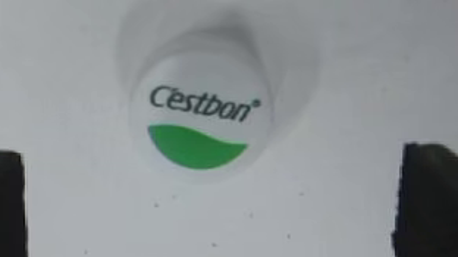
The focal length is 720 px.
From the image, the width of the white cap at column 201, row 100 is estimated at 30 millimeters.
